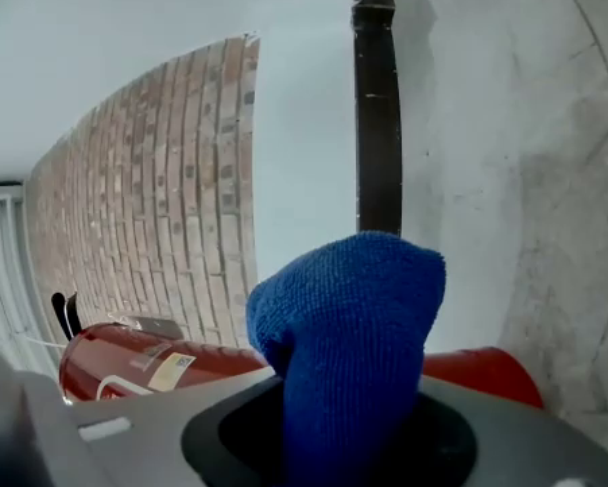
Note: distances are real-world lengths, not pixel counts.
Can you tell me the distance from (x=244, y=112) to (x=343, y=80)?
0.828 feet

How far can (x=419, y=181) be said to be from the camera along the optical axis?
11.26 inches

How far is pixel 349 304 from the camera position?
0.062 metres

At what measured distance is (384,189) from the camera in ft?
1.246

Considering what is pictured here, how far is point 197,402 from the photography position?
0.188 ft

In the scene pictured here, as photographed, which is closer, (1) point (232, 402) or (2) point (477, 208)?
(1) point (232, 402)

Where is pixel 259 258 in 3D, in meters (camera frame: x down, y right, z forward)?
(0.035, -0.107, 0.486)

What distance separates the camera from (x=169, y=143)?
0.529m

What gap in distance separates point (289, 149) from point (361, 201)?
0.631 feet

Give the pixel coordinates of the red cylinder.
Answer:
(134, 360)

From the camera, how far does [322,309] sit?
2.55 inches

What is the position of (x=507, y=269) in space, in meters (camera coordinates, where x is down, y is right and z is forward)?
(0.016, 0.154, 0.108)

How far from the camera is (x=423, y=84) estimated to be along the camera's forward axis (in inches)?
8.99

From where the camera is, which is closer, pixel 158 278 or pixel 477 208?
pixel 477 208

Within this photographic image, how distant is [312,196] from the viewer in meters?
0.423

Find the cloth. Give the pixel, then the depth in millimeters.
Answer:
[351, 332], 58 millimeters

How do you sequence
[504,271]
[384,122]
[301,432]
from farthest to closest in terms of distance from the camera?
[384,122], [504,271], [301,432]

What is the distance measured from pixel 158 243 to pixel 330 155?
557 millimetres

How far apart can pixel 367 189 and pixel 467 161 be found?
0.766 feet
